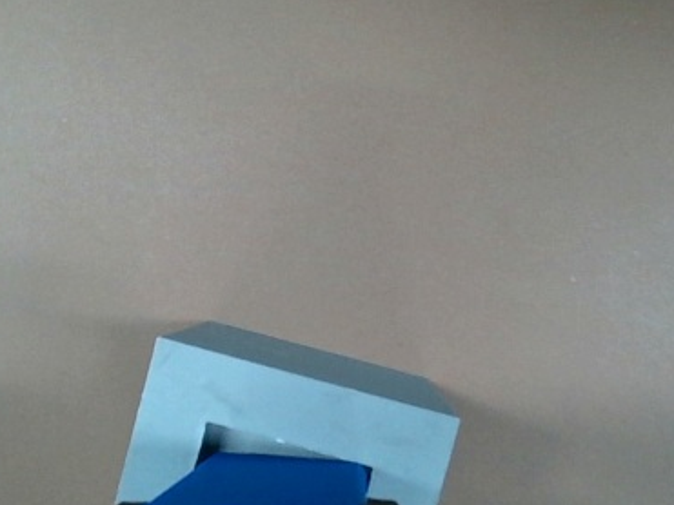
**how far apart point <295, 269> and point <518, 115>
Use inches. Just the number.**
4.2

**What distance separates point <237, 188> from the camera? Use inches. Just the number.**
10.9

**From the camera's viewpoint, is point <231, 438> closer in than point <518, 115>?**
yep

**Depth of point <240, 342> minus depth of point <267, 373>? Use inches. Just the number.**
1.5

**Tell me how far into the scene point <589, 24> sits, measured from the camera. Use inches. Just the number.**
11.0

